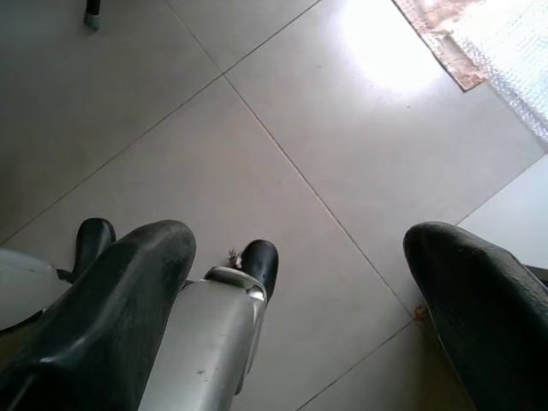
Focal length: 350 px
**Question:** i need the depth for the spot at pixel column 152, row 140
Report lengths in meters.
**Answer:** Around 0.660 meters.

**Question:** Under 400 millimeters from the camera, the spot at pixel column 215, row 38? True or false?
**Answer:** False.

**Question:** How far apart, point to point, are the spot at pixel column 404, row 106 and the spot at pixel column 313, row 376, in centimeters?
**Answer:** Around 52.7 centimeters.

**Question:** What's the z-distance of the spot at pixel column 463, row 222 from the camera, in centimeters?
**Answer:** Around 63.4 centimeters.

